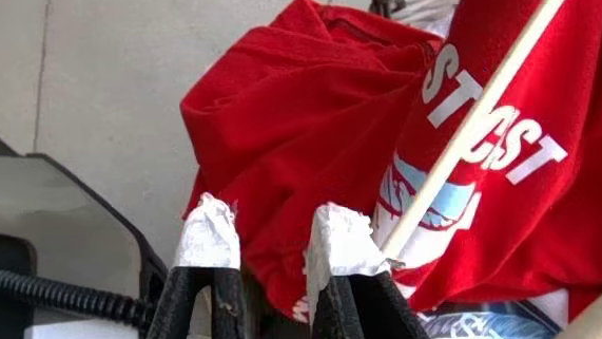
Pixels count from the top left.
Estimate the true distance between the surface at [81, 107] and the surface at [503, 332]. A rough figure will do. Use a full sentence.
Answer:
A string stretched from the surface at [81, 107] to the surface at [503, 332] would measure 0.72 m.
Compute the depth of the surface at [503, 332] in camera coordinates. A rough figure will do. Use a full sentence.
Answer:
The camera is separated from the surface at [503, 332] by 0.37 m.
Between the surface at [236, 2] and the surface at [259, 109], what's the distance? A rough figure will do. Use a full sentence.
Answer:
The surface at [236, 2] and the surface at [259, 109] are 0.58 m apart.
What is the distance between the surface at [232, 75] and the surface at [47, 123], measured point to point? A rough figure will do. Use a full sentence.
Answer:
The surface at [232, 75] and the surface at [47, 123] sit about 0.57 m from each other.
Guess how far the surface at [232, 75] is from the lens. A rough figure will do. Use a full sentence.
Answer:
The estimated depth of the surface at [232, 75] from the camera is 0.45 m.
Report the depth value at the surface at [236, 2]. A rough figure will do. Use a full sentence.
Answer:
From the viewpoint of this photo, the surface at [236, 2] is 0.96 m away.
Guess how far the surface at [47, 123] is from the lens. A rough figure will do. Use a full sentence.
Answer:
The surface at [47, 123] appears at a camera distance of 0.93 m.
